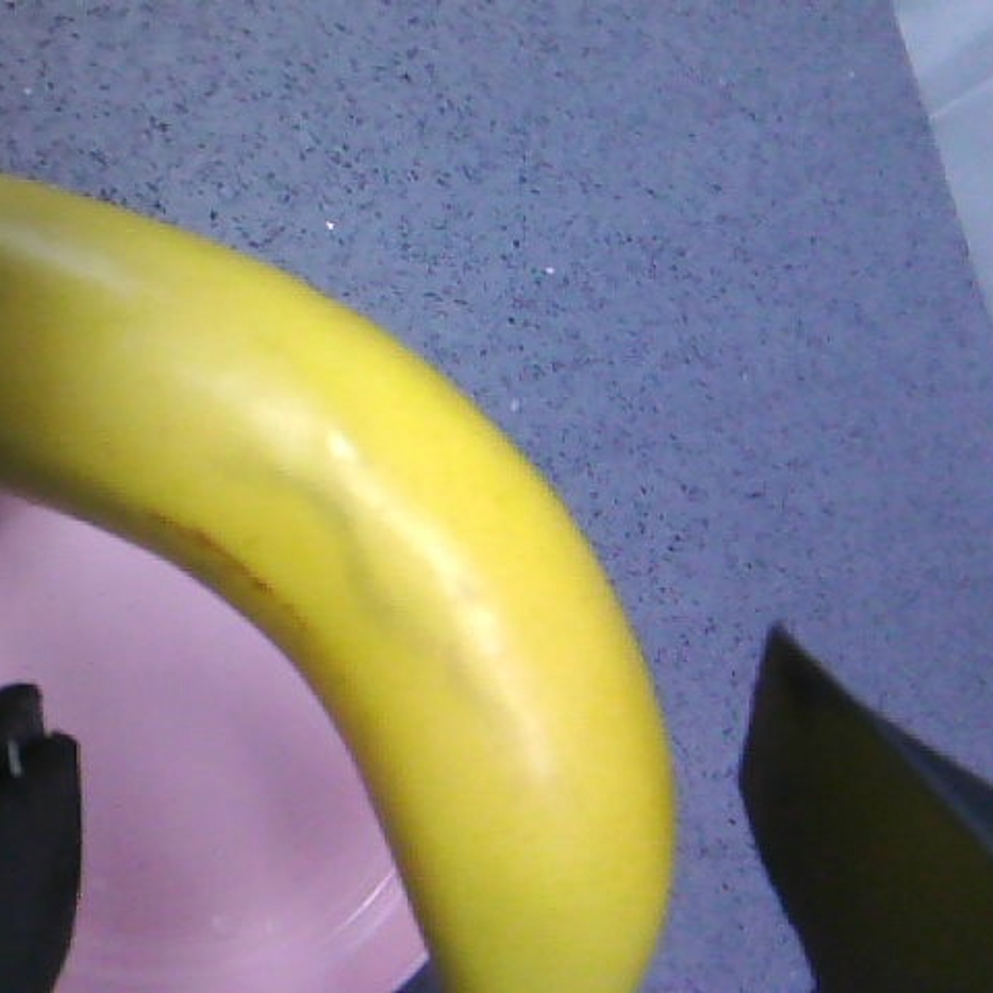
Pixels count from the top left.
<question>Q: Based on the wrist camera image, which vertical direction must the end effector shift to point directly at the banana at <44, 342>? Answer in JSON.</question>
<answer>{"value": "up"}</answer>
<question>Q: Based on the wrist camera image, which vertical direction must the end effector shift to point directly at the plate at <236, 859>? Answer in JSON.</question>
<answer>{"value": "down"}</answer>
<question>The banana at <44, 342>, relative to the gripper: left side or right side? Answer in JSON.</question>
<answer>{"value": "left"}</answer>
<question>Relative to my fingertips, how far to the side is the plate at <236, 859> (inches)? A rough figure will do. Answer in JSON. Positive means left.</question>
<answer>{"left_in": 2}</answer>
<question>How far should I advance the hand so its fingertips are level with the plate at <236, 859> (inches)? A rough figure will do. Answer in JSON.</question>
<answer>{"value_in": 5}</answer>
